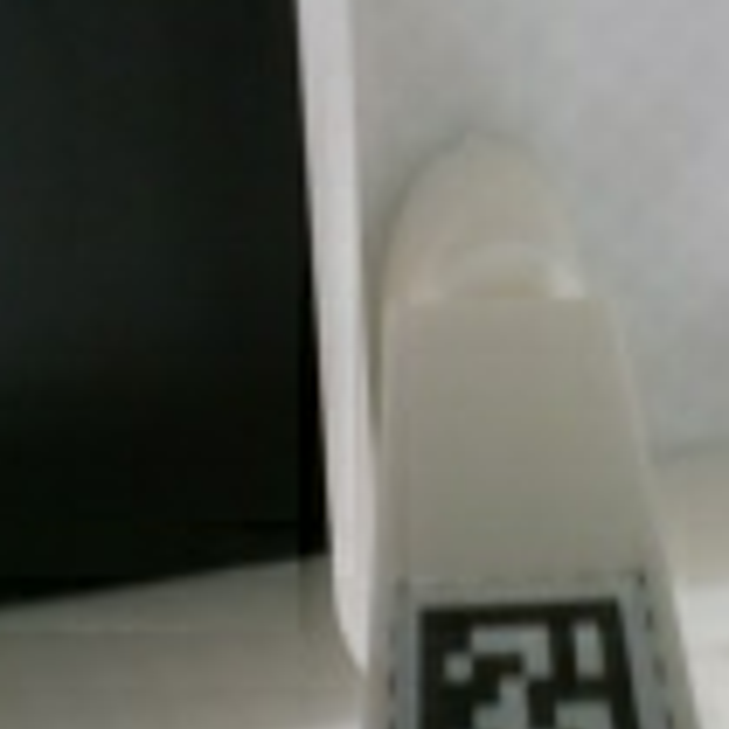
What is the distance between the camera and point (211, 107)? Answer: About 17.6 centimeters.
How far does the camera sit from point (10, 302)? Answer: About 18.3 centimeters.
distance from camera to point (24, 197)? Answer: About 17.9 centimeters.
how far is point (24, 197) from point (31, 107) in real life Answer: About 0.8 centimeters.
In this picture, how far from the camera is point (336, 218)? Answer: About 15.3 centimeters.
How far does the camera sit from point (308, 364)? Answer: About 18.7 centimeters.
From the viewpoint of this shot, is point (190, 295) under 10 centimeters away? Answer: No.
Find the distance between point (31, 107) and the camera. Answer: About 17.6 centimeters.
